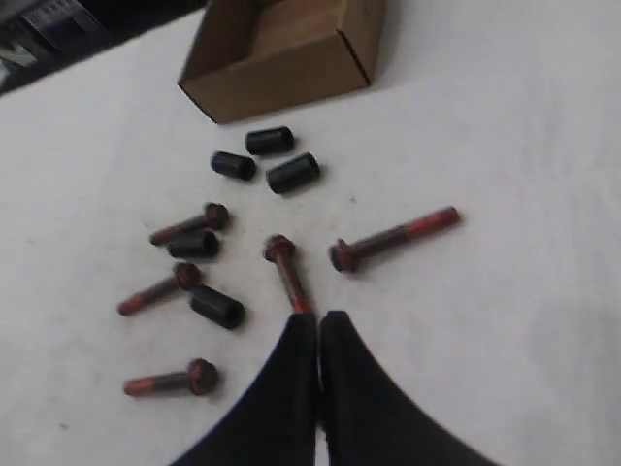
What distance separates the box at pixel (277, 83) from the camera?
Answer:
That's 36.4 centimeters.
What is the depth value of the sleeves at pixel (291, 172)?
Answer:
Roughly 32.7 centimeters from the viewpoint.
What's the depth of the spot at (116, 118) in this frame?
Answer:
Depth: 50.6 centimeters.
